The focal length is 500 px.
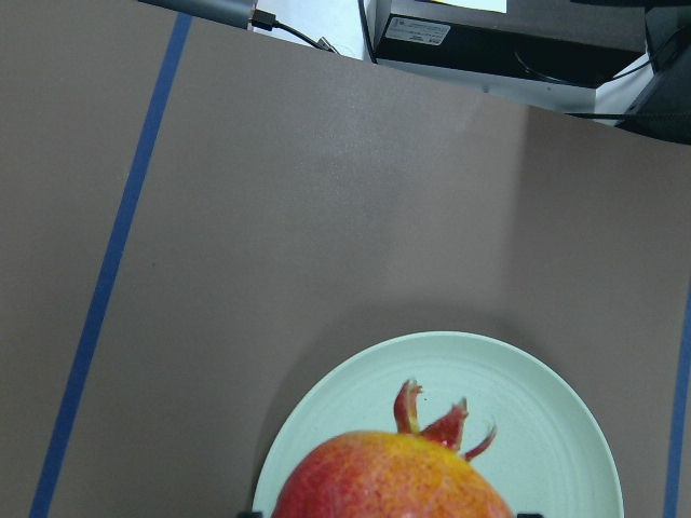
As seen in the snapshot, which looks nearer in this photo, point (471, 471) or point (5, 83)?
point (471, 471)

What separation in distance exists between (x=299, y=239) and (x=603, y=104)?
0.360 metres

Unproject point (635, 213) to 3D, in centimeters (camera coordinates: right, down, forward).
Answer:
(21.7, -3.3, 37.2)

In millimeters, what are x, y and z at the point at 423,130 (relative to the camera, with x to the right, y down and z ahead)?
(56, -91, 356)

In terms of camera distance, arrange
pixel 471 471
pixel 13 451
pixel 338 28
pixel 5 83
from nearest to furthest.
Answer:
pixel 471 471
pixel 13 451
pixel 5 83
pixel 338 28

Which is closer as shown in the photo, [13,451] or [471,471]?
[471,471]

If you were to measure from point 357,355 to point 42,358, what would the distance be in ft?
0.627

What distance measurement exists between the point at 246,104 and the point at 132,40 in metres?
0.087

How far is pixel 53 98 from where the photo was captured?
1.055ft

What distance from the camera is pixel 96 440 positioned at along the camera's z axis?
11.81 inches

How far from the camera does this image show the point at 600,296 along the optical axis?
1.178ft

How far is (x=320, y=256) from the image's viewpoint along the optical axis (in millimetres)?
334

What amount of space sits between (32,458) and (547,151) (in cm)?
39.5

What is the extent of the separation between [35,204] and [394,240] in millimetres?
231

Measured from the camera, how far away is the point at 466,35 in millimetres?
427

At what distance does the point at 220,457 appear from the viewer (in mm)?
309

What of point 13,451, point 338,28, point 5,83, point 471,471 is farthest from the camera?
point 338,28

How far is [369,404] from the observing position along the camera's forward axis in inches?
12.50

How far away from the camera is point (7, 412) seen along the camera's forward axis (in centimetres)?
29.5

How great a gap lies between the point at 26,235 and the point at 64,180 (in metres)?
0.041

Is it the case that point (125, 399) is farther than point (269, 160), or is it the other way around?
point (269, 160)

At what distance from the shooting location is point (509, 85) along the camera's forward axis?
48.4cm

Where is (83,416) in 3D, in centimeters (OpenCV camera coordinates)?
(-15.9, 9.6, 30.1)
